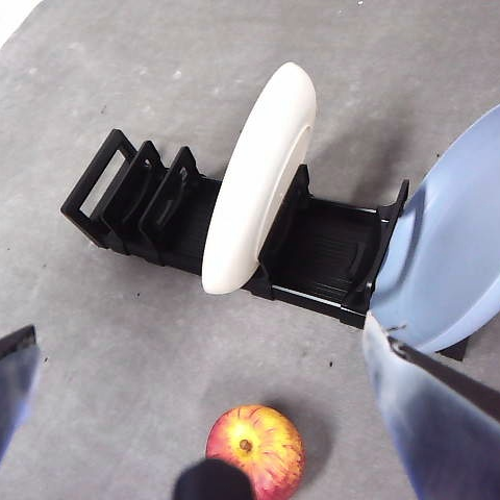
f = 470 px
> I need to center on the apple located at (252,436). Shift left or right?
Right.
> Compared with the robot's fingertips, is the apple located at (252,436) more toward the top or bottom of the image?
Bottom.
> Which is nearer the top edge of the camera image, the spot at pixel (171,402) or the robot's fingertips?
The robot's fingertips.
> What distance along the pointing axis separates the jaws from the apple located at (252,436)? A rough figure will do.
15 cm.
